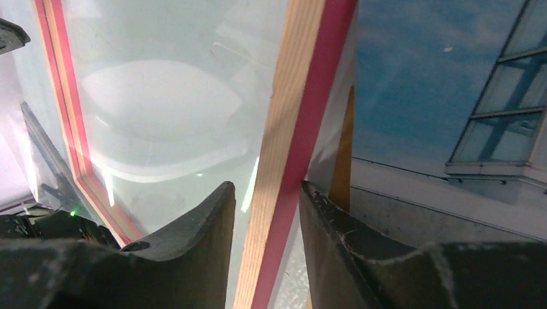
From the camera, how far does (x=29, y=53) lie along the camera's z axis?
440 mm

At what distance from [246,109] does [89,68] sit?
0.23 m

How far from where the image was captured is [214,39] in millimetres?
160

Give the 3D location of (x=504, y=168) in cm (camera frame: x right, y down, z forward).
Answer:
(6.4, 0.4, 8.7)

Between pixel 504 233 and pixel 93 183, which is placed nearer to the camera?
pixel 504 233

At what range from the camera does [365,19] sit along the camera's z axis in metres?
0.10

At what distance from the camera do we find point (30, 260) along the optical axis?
0.03m

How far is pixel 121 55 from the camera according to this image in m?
0.24

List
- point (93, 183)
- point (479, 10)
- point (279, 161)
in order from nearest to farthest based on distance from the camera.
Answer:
1. point (479, 10)
2. point (279, 161)
3. point (93, 183)

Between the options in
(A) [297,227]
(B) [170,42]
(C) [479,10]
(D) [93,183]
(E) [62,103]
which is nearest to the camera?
(C) [479,10]

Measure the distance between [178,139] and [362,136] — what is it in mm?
148

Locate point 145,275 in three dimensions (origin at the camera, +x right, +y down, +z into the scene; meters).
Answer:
(-0.019, 0.018, 0.047)

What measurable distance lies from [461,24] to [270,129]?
7.2 cm

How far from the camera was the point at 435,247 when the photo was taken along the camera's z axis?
0.04 metres

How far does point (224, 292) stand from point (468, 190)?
89mm

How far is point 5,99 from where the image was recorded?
612 millimetres

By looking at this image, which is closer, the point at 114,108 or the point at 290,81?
the point at 290,81

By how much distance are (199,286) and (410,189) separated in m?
0.08

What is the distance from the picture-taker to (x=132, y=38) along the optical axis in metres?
0.22

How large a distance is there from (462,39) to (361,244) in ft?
0.20

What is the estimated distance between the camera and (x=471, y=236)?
9.9cm

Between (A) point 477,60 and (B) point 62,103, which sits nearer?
(A) point 477,60

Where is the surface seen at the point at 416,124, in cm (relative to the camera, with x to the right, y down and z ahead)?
(4.5, -1.0, 9.9)
